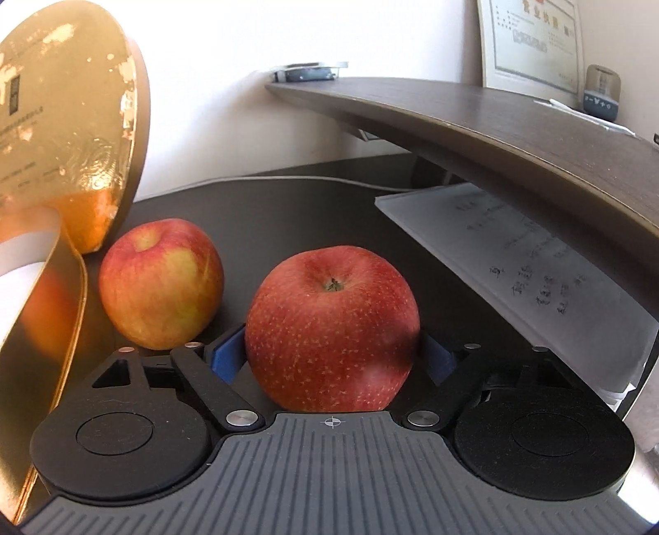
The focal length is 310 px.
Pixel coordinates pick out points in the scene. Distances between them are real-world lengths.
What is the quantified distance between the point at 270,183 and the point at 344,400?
330mm

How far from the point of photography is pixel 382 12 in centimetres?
33.4

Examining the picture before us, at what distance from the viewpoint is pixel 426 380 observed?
0.146 meters

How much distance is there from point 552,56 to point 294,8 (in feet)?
1.737

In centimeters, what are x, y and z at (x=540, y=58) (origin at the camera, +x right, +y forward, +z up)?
(40.7, 40.9, 40.5)

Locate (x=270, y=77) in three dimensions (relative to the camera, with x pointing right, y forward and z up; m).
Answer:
(-0.088, 0.349, 0.243)

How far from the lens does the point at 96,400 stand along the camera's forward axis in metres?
0.049

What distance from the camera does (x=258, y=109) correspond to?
14.44 inches

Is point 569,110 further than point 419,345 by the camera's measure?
Yes

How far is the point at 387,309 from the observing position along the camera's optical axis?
4.41 inches

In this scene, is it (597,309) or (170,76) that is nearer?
(597,309)

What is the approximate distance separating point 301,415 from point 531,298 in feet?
0.683

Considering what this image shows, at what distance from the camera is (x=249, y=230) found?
11.25 inches

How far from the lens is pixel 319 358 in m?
0.103

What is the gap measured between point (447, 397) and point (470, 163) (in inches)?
2.60

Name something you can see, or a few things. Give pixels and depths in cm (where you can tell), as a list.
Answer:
- red apple (332, 329): 10.6 cm
- white sheet (536, 264): 23.0 cm
- round box (62, 313)
- dark desk (288, 206): 32.6 cm

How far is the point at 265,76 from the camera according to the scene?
0.344 meters

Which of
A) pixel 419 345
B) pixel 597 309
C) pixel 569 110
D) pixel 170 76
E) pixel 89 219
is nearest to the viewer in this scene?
pixel 419 345
